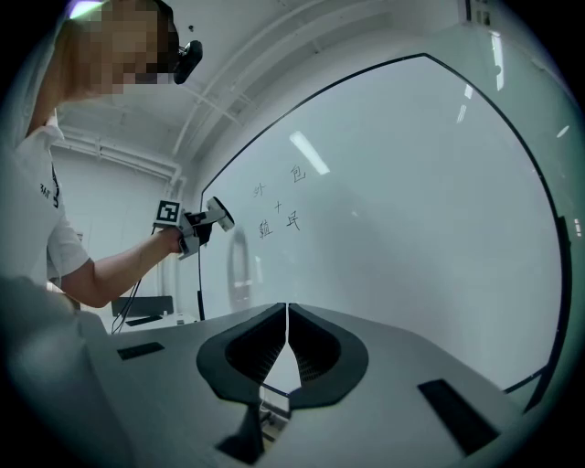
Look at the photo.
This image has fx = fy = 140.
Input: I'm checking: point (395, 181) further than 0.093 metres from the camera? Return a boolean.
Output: True
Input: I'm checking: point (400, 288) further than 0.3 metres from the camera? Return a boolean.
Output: False
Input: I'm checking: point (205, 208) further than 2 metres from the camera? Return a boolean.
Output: False
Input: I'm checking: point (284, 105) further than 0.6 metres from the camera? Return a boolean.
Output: True
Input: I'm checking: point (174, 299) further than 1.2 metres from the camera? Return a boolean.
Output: True
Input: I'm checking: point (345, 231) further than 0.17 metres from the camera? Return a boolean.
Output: True
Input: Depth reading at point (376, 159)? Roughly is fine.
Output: It's 0.23 metres away.
